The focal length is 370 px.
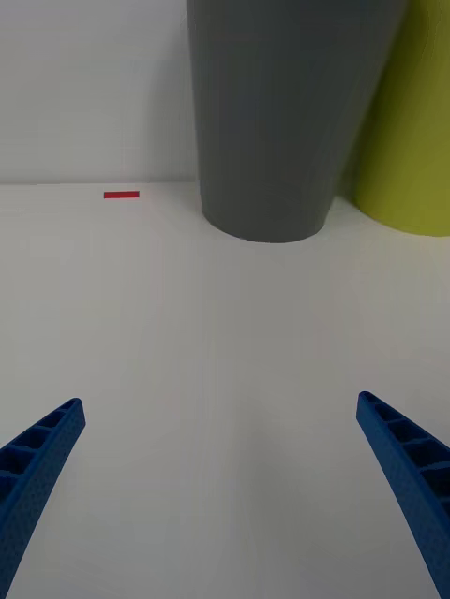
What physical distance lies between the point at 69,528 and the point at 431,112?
45.6 centimetres

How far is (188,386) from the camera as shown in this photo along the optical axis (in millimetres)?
261

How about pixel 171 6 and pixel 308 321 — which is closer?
pixel 308 321

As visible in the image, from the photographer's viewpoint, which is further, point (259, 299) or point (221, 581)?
point (259, 299)

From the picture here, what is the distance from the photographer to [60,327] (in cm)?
29.6

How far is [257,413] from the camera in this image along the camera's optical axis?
0.814 ft

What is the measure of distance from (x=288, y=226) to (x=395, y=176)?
14.3 centimetres

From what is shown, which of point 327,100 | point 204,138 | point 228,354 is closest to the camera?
point 228,354

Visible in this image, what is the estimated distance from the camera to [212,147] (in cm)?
36.0

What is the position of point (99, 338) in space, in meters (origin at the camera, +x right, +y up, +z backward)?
(-0.097, -0.029, -0.289)

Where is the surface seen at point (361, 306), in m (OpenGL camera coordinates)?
(0.127, -0.005, -0.339)

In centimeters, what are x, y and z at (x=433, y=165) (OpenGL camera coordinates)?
(22.3, 14.5, -38.8)

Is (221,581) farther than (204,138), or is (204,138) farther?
(204,138)

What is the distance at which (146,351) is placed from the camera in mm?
282

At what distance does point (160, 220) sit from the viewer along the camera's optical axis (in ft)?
1.42

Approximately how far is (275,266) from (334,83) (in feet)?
0.55

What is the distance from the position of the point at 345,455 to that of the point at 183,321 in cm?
15.8

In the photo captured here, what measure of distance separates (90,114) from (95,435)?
0.38 meters

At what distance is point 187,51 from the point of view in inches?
16.33

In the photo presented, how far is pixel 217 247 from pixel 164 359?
0.16 m

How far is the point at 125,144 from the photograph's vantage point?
1.548ft

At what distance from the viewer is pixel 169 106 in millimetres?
451

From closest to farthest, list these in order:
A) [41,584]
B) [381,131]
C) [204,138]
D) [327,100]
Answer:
[41,584] < [327,100] < [204,138] < [381,131]
